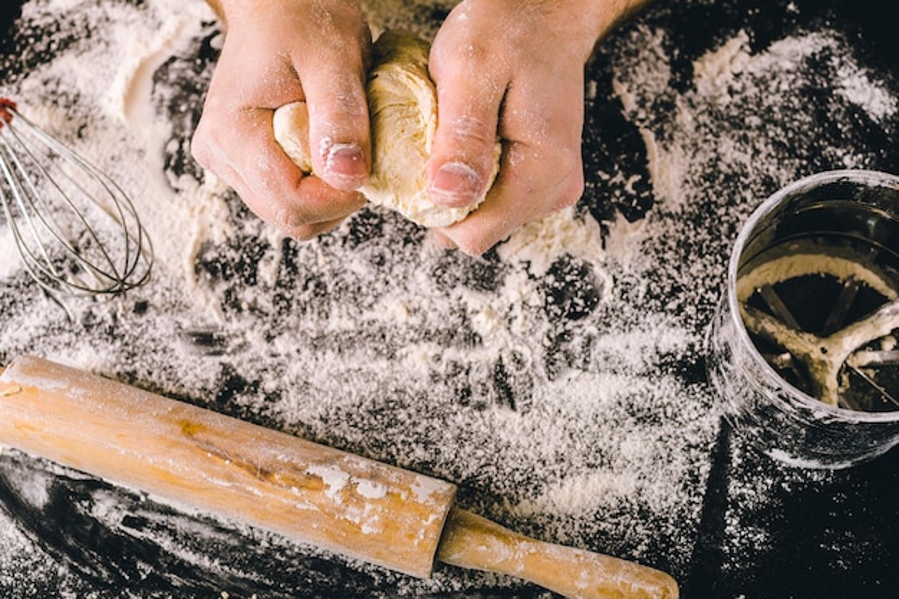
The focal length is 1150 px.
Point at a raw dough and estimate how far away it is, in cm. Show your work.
Pixel: (391, 132)
Opposite edges: (374, 46), (428, 224)
Size in pixels = sqrt((428 - 374)^2 + (224 - 46)^2) = 186 px
Real size ≈ 8.0 cm
Distance = focal length * real size / size in pixels = 1150 * 8.0 / 186 = 49.5 cm
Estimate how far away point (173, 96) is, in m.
0.603
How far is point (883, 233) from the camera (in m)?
0.530
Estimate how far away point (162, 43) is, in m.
0.609
